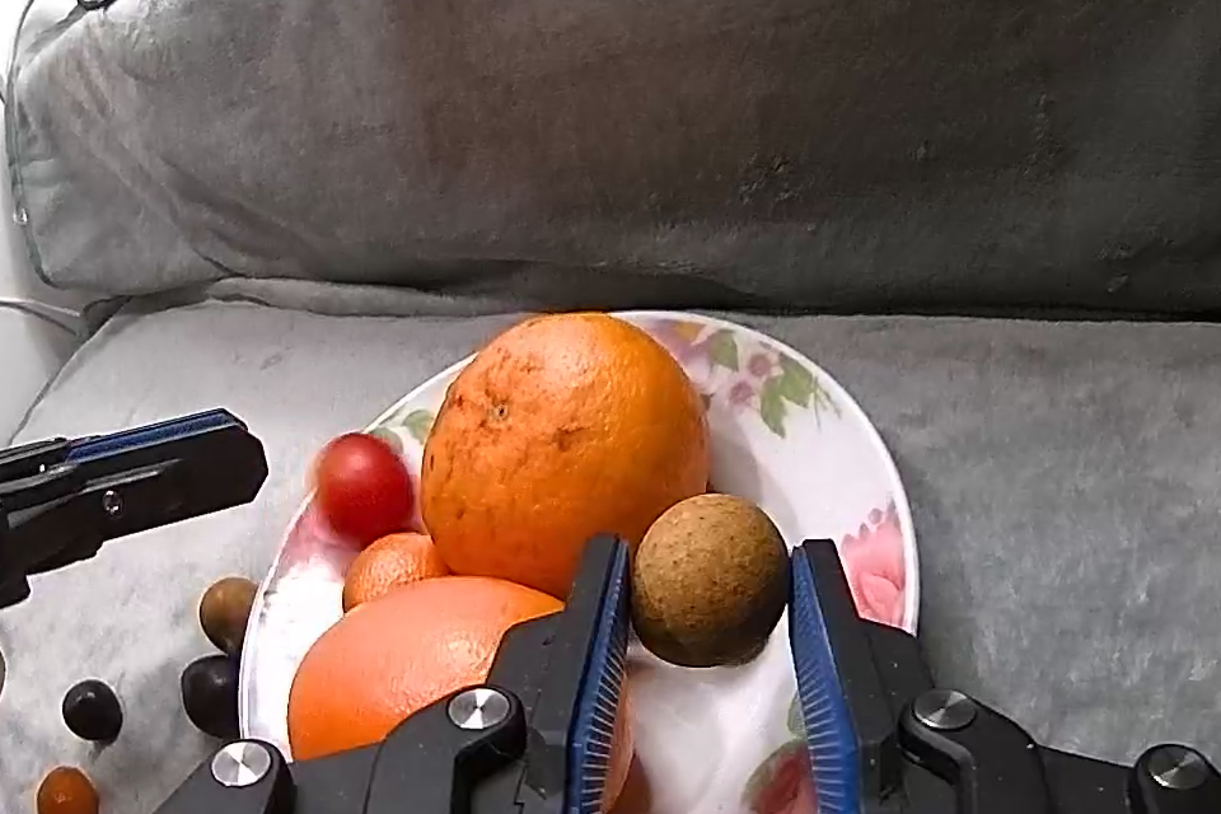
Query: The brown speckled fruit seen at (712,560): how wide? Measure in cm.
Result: 2.3 centimetres
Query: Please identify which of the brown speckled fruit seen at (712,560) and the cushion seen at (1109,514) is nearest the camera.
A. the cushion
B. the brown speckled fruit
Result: B. the brown speckled fruit
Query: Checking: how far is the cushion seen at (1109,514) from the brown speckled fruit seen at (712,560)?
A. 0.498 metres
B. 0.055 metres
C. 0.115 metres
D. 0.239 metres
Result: C. 0.115 metres
